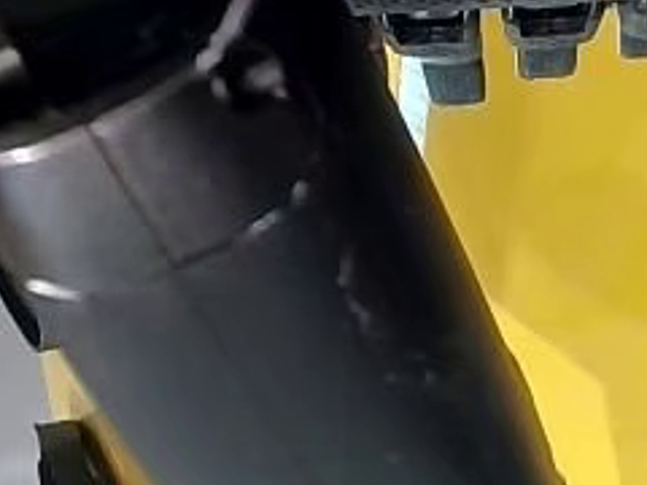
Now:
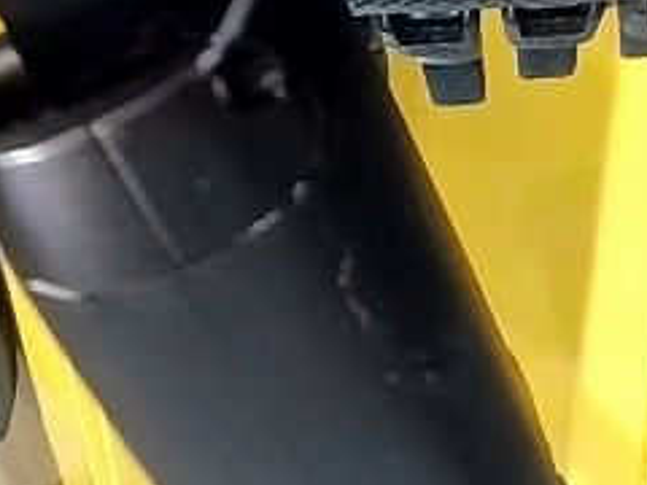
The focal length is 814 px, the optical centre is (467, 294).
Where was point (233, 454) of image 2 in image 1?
on the gripper
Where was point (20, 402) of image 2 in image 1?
hidden
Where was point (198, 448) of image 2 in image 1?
on the gripper
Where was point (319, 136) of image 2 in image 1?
on the gripper
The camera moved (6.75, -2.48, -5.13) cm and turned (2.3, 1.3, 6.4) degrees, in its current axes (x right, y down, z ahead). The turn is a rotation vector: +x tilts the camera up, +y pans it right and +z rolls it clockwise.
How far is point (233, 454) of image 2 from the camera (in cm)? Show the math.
Match in image 1: it moves with the camera, so can't triangulate
Estimated depth ≈ 6.7 cm
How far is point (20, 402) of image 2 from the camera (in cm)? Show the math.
Match in image 1: hidden, so can't triangulate
Estimated depth ≈ 39.6 cm
